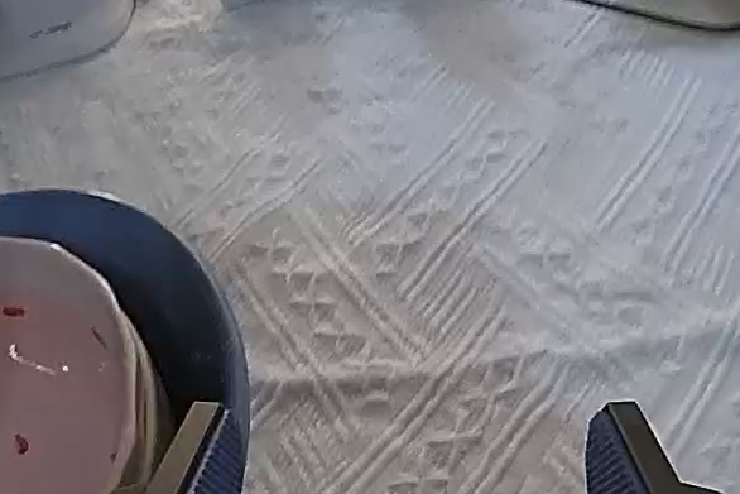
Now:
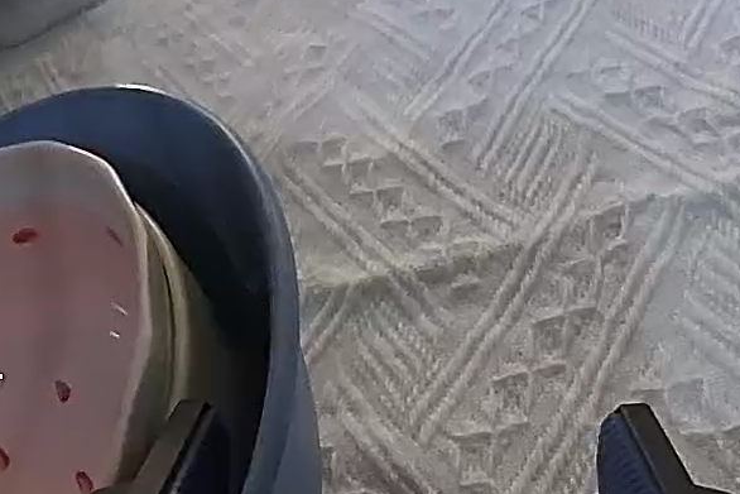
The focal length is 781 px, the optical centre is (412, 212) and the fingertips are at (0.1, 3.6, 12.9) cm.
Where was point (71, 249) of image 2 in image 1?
[54, 333]
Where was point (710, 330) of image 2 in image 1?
[572, 471]
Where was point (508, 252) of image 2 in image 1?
[417, 378]
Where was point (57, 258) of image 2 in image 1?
[39, 336]
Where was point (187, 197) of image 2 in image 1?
[148, 293]
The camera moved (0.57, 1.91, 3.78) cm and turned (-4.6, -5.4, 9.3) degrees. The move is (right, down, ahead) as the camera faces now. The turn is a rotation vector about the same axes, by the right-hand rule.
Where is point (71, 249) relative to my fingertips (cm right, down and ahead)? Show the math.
Match in image 1: (54, 333)
Lens distortion: significant, but it mostly cancels in the depth
Corrected for the turn = (54, 333) rotated by (4.6, 5.4, -9.3) degrees = (161, 314)
Shift in x = 161 − 71 = 90 px
Pixels from centre = 161 − 412 = -251 px
Depth = (focal length × move right − pixels from centre × move ahead) / shift = (781 × 0.57 − (-251) × 3.78) / 90 = (445.17 − (-948.78)) / 90 = 1393.95 / 90 = 15.5 cm
Right of the camera ≈ -7.2 cm
Down from the camera ≈ 0.8 cm
From the fingertips = (right, down, depth) − fingertips = (-7.2, 0.8, 15.5) − (0.1, 3.6, 12.9) = (-7.3, -2.8, 2.6) cm
Between the fingers? no
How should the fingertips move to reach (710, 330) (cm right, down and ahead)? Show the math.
Match in image 1: (572, 471)
Lens distortion: too large to triangulate
Estimated depth ≈ 16.8 cm
Right of the camera ≈ 6.8 cm
Down from the camera ≈ 2.7 cm
From the fingertips = (right, down, depth) − fingertips = (6.8, 2.7, 16.8) − (0.1, 3.6, 12.9) = (6.7, -0.9, 3.9) cm
Between the fingers? no
